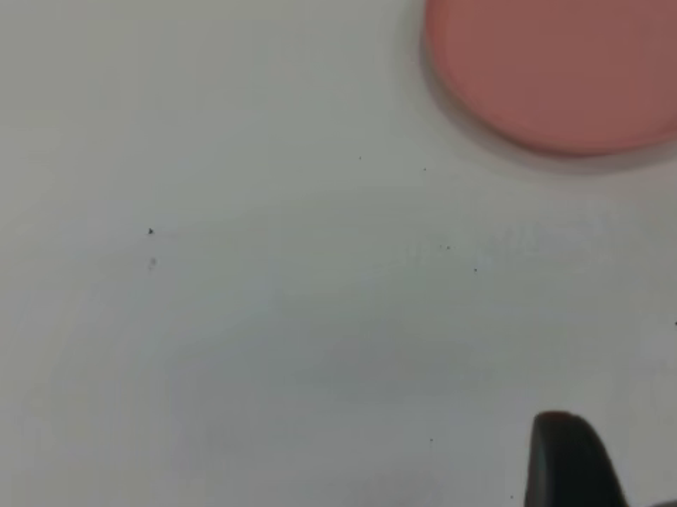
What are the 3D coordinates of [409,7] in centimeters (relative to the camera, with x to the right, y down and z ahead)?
(4.5, -15.5, 55.1)

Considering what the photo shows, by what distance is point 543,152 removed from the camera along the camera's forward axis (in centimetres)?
49.0

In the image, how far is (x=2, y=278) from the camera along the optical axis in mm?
483

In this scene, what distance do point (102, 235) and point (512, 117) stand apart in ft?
0.80

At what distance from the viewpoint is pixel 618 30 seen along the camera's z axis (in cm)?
52.5

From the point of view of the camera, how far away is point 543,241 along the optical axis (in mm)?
464

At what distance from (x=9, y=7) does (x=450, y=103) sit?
0.29 m

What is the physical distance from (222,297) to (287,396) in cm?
6.7

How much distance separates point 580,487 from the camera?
0.332 ft

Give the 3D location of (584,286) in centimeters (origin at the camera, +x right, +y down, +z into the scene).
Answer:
(12.9, 1.7, 44.9)

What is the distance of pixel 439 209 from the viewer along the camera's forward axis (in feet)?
1.57

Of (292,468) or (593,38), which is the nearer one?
(292,468)

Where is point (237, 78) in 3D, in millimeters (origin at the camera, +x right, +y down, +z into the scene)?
(-61, -107, 534)

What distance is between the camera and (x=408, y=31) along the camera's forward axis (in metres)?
0.54

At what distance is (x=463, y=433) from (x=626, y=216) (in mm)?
152

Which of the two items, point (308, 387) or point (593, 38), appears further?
point (593, 38)

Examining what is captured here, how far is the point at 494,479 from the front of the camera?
1.336ft

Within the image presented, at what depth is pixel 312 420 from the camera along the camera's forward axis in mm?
429

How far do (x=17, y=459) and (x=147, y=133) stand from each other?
0.20 meters

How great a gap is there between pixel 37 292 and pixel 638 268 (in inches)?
12.67
